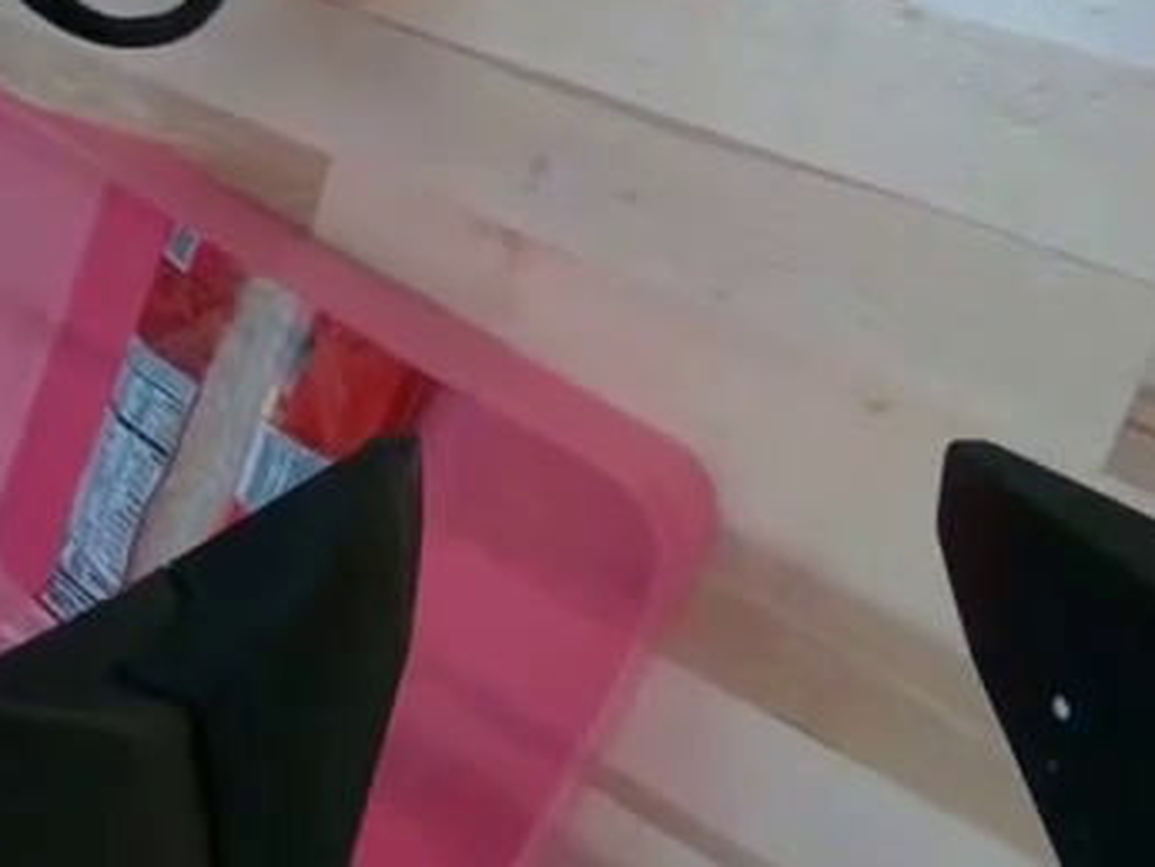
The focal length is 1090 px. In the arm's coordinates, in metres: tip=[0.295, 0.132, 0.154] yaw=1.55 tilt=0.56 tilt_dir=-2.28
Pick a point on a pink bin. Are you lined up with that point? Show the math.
Pink bin: pixel (35, 205)
Going straight down, the gripper lands at: (937, 367)
Error right in the picture ≈ -0.277 m
Error up in the picture ≈ 0.044 m
Picture right, in the arm's axes = (cos(yaw), sin(yaw)) = (cos(1.55), sin(1.55)) = (0.021, 1.000)
Picture up, in the arm's axes = (-sin(yaw), cos(yaw)) = (-1.000, 0.021)
Move = error right · picture right + error up · picture up = -0.277 · (0.021, 1.000) + 0.044 · (-1.000, 0.021) = (-0.050, -0.276) m
Goal = tip + move = (0.295, 0.132) + (-0.050, -0.276) = (0.245, -0.144) m
Length of the move = √((-0.050)² + (-0.276)²) = 0.280 m
Lined up (within 0.02 m)? 0.280 ≥ 0.02, so no
